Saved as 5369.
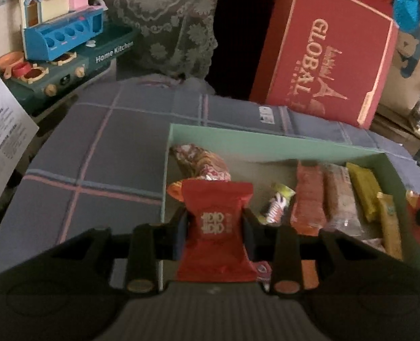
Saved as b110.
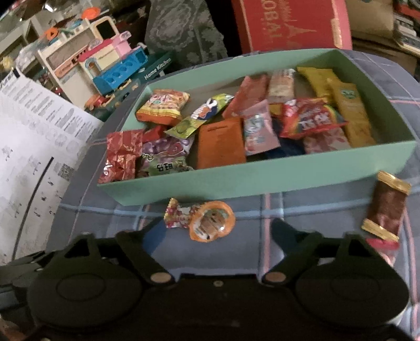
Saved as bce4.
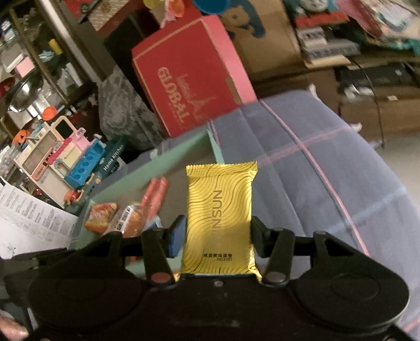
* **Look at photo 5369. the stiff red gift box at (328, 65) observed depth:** 51.2 cm
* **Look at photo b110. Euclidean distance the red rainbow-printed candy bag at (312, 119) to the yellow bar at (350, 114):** 6.3 cm
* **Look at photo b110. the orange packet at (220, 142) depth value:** 23.5 cm
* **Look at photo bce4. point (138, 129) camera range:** 102.2 cm
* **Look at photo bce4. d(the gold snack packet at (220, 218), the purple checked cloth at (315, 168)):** 21.6 cm
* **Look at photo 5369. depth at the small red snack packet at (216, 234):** 13.5 cm
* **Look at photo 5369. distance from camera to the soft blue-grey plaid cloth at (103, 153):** 32.8 cm
